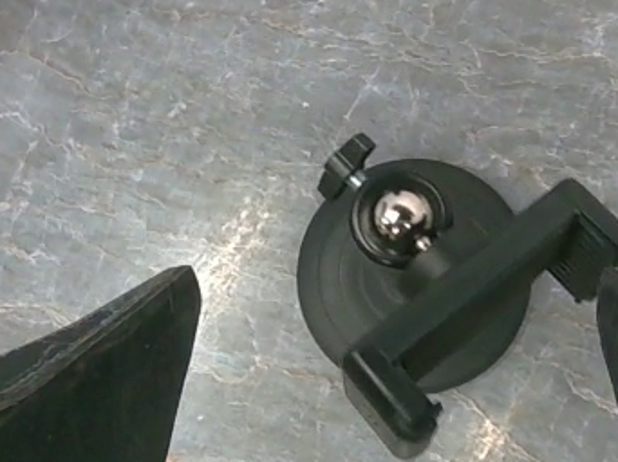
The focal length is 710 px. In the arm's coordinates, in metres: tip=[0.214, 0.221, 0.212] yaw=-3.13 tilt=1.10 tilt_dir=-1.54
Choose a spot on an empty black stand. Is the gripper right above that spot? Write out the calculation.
Empty black stand: pixel (427, 275)
Where the gripper would land: (397, 286)
Offset right in the image: about 0.007 m
Offset up in the image: about 0.003 m
Image right, in the arm's axes = (cos(yaw), sin(yaw)) = (cos(-3.13), sin(-3.13)) = (-1.000, -0.012)
Image up, in the arm's axes = (-sin(yaw), cos(yaw)) = (0.012, -1.000)
Move = offset right * image right + offset up * image up = 0.007 * (-1.000, -0.012) + 0.003 * (0.012, -1.000) = (-0.007, -0.003) m
Target = tip + move = (0.214, 0.221) + (-0.007, -0.003) = (0.207, 0.218) m
Length of the move = sqrt((-0.007)^2 + (-0.003)^2) = 0.008 m
Lined up (within 0.02 m)? 0.008 < 0.02, so yes
